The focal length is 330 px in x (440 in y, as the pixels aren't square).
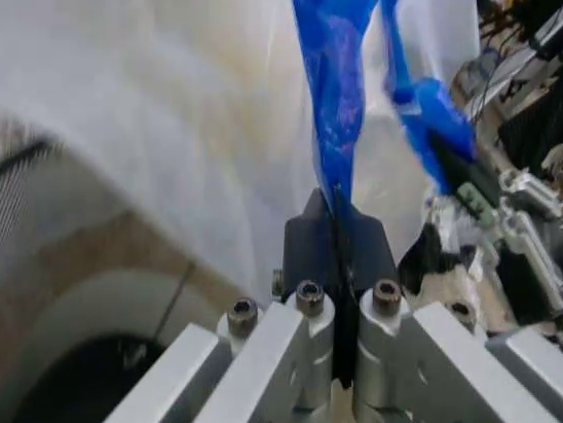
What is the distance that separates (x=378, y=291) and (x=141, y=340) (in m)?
0.459

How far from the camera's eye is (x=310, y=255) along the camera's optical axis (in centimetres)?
10.8

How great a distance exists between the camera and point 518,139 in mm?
1705

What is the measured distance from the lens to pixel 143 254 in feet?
1.361

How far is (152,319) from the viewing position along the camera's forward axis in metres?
0.460

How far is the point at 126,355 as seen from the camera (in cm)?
46.7

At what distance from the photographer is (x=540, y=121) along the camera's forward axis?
1630 millimetres

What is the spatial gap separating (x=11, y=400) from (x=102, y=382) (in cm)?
10.9

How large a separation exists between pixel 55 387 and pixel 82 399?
3.3 cm

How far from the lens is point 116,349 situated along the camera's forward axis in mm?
460

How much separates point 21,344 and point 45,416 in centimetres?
8.9

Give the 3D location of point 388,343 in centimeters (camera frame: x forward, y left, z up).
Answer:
(8.2, -2.7, -2.5)

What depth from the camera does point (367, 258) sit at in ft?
0.334

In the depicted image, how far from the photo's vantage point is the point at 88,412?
0.422 meters

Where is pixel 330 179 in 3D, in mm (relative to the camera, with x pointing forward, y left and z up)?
(125, -19, 9)

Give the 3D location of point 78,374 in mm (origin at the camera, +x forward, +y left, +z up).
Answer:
(426, 253, -152)

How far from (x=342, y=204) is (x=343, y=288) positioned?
0.104 feet
